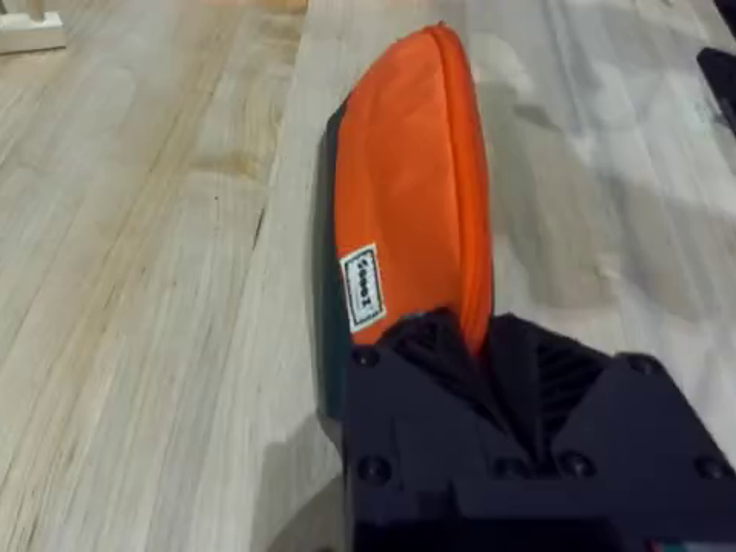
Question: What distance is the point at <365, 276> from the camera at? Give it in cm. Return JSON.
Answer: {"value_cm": 22.4}

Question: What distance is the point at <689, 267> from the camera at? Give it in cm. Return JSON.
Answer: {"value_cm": 38.7}

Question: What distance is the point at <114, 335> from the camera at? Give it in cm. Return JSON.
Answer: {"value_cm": 24.6}

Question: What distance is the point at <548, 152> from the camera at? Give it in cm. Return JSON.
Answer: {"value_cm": 41.8}

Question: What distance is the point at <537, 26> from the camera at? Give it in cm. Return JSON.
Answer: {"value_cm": 52.6}

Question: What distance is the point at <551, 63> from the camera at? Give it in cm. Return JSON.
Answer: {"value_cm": 49.4}

